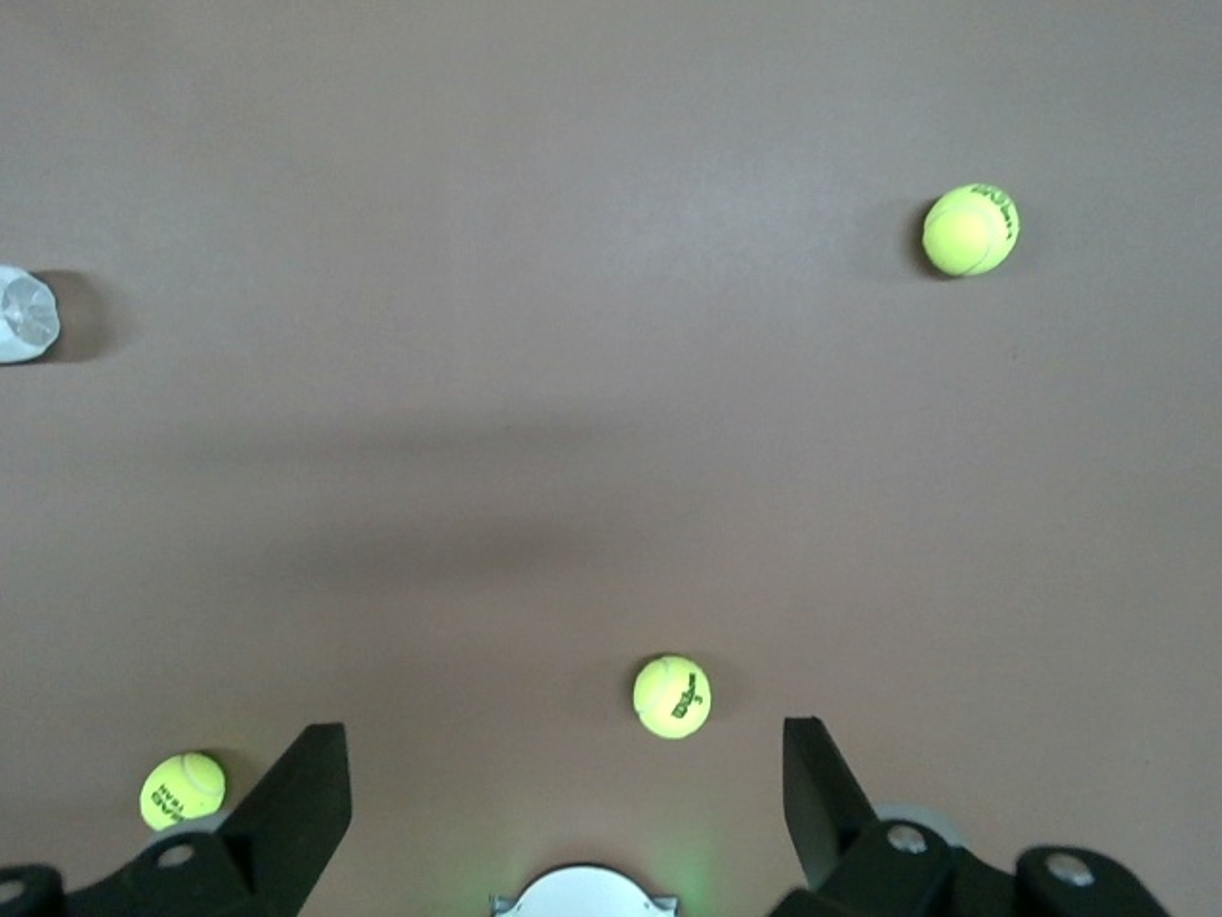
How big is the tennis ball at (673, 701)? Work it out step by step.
Real size ≈ 7.2 cm
Endpoints: (673, 654), (673, 740)
Size in the image = 740 − 654 = 86 px
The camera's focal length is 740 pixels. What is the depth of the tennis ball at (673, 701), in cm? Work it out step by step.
Depth = focal length × real size ÷ size in the image = 740 × 7.2 ÷ 86 = 62.0 cm
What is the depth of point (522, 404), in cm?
63.3
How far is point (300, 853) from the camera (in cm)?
12.9
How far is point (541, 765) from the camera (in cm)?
70.6
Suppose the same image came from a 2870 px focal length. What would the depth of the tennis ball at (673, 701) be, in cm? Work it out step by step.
Depth = focal length × real size ÷ size in the image = 2870 × 7.2 ÷ 86 = 240.3 cm
